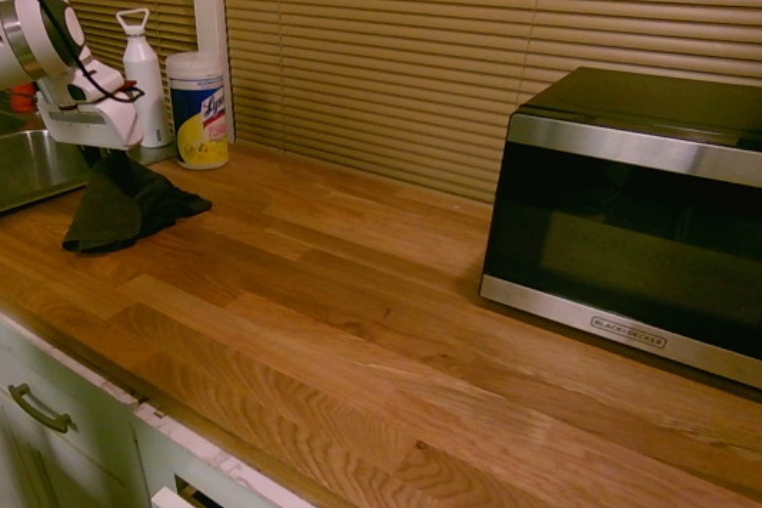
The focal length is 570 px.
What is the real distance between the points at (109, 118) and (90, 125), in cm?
6.3
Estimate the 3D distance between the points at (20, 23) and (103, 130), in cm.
18.5
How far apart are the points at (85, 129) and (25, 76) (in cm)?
14.9
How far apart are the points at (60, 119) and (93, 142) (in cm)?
7.0
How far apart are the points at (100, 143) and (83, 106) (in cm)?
6.6
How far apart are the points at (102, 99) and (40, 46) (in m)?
0.120
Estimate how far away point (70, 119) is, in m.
0.859
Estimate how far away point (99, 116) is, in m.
0.811
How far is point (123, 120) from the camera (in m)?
0.801
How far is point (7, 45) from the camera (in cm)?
66.7
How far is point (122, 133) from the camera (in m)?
0.803
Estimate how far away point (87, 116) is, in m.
0.828
